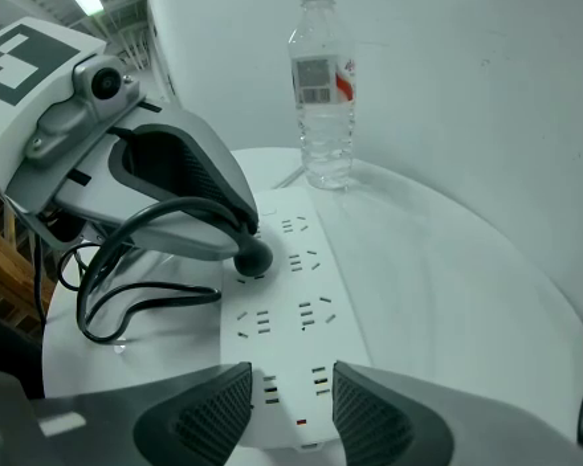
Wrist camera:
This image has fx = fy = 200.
Is the camera more than 200 mm away from the point at 252,257? True or false?
Answer: False
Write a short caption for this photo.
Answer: Robot grippers over a white power strip
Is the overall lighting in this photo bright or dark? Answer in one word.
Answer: Bright
Pick the nearer of the white power strip at 292,311 and the point at 378,113.
Answer: white power strip at 292,311
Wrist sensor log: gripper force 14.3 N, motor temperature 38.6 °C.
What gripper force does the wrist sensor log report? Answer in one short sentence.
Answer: The gripper force is 14.3 N.
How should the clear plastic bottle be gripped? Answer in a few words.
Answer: Gently, without squeezing it hard
